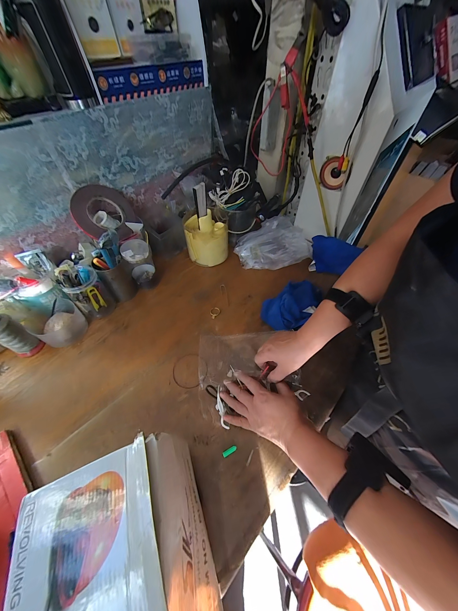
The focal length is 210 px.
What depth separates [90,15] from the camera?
0.436 meters

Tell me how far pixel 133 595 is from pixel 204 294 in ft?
1.612

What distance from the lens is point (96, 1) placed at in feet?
1.425

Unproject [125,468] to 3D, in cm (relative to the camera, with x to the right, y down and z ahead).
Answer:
(-11.3, 17.8, 23.5)

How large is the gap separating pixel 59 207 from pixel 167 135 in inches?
13.26

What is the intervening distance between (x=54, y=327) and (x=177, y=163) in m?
0.557

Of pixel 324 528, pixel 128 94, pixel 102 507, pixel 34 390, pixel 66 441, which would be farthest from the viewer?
pixel 324 528

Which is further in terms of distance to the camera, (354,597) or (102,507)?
(354,597)

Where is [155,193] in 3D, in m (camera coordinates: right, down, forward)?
(-0.223, -0.339, 0.651)

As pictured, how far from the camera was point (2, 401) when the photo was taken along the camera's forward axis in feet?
1.406

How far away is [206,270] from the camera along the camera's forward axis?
0.642 metres

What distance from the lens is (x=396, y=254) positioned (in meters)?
0.289

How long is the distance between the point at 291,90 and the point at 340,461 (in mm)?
718

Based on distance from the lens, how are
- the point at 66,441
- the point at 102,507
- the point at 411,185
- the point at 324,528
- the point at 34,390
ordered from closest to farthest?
the point at 102,507 < the point at 66,441 < the point at 34,390 < the point at 324,528 < the point at 411,185

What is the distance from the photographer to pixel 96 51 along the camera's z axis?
0.469 metres

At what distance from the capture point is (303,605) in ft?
1.553

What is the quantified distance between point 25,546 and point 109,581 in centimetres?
10.3

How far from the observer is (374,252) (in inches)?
12.36

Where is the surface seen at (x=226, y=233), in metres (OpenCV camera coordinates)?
(-0.007, -0.196, 0.584)

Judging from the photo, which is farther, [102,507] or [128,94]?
[128,94]

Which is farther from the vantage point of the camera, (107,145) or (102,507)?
(107,145)

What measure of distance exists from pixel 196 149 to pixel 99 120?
282mm

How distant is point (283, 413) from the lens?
33.3 centimetres
